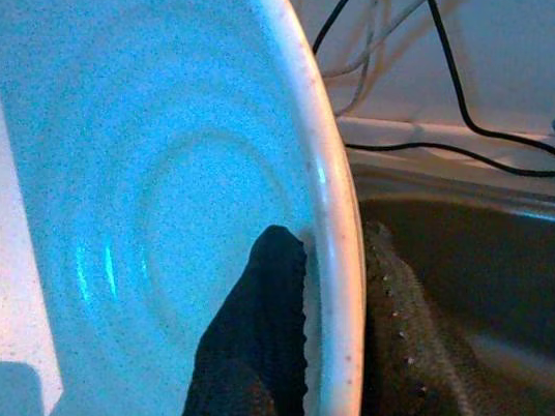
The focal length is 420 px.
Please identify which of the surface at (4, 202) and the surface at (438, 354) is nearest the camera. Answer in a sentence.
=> The surface at (438, 354) is nearer the lens.
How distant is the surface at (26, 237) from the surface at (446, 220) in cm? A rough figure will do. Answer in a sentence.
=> I'd say 39 centimetres.
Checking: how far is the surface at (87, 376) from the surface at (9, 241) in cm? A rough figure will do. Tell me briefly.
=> 6 centimetres
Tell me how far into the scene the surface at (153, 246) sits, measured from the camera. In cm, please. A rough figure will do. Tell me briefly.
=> Depth: 14 centimetres.
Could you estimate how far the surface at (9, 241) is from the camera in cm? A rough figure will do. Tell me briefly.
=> Approximately 15 centimetres.
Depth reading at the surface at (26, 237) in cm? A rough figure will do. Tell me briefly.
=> 15 centimetres, roughly.
